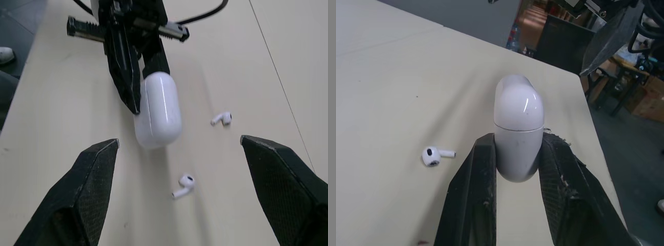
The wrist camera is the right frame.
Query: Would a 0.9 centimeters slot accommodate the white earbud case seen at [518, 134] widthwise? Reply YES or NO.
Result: NO
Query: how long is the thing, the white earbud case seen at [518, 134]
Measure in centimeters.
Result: 4.6
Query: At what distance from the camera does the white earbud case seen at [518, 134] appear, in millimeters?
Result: 76
